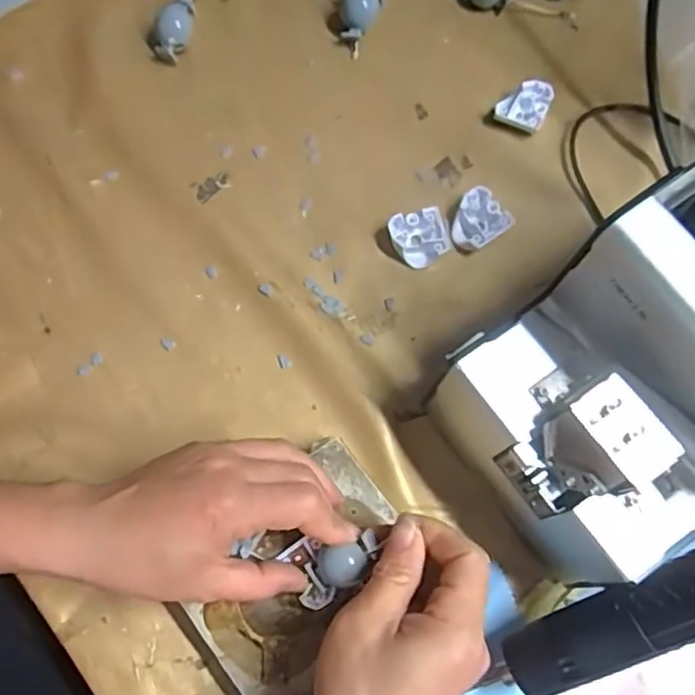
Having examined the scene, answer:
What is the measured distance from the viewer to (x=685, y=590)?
0.949 feet

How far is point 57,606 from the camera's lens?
333 mm

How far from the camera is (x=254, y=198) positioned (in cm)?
43.1

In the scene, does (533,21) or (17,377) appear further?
(533,21)

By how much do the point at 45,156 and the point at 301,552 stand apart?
0.971 feet

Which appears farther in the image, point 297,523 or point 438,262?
point 438,262

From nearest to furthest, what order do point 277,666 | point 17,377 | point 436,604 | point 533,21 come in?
1. point 436,604
2. point 277,666
3. point 17,377
4. point 533,21

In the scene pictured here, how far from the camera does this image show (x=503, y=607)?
350 mm

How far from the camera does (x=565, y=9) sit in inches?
20.06

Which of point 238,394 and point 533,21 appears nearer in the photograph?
point 238,394

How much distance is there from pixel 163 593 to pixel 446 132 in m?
0.34

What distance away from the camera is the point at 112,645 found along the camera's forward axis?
327 millimetres

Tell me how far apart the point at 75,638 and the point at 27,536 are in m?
0.10

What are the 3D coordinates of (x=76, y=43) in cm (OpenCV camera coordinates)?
(-18.1, -19.8, 46.5)

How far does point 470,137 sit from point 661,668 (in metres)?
0.34

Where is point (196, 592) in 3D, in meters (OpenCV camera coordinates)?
(-0.067, 0.108, 0.280)

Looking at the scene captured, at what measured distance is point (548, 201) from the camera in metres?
0.46

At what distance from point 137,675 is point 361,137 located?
348 mm

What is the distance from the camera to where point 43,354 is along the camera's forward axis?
383 millimetres

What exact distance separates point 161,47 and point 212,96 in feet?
0.14

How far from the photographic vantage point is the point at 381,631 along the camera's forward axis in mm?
259

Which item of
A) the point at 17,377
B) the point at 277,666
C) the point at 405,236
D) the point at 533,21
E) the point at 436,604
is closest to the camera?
the point at 436,604

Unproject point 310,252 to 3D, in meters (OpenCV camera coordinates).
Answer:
(-0.024, -0.055, 0.418)
